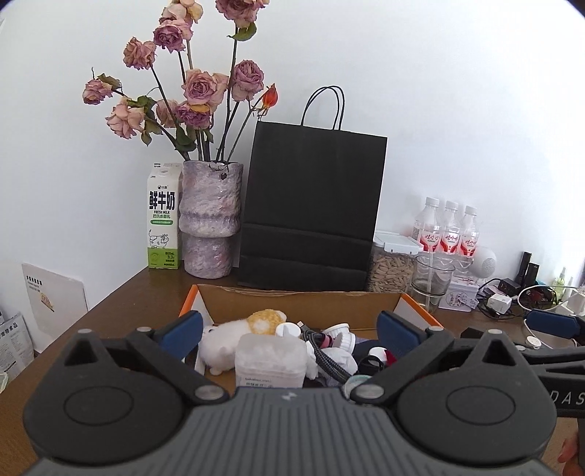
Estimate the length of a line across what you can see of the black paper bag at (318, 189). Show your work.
Physical span ≈ 24.9 cm
Edges: (248, 180), (378, 198)
Span in pixels = √((378 − 248)² + (198 − 180)²) = 131 px
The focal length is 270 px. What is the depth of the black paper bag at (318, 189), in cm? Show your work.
Distance = focal length × physical span ÷ span in pixels = 270 × 24.9 ÷ 131 = 51.3 cm
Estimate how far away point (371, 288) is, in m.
0.554
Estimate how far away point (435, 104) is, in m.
0.538
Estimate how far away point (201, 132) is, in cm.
45.0
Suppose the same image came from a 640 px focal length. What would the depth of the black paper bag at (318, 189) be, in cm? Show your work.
Distance = focal length × physical span ÷ span in pixels = 640 × 24.9 ÷ 131 = 121.6 cm
